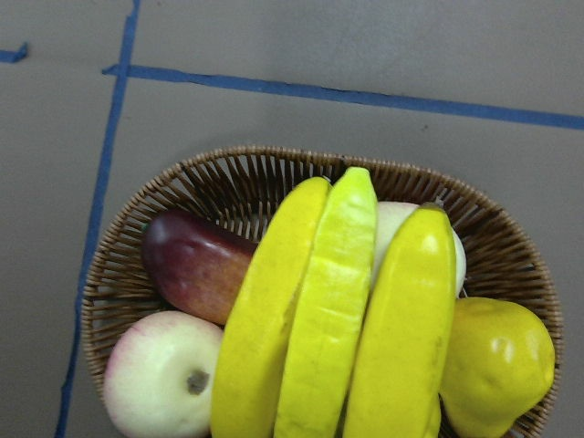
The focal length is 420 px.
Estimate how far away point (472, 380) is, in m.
0.229
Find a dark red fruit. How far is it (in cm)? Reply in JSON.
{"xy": [196, 265], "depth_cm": 26.5}
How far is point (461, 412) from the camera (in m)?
0.245
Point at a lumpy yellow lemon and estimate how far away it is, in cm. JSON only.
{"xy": [496, 364], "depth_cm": 22.5}
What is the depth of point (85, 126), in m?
0.339
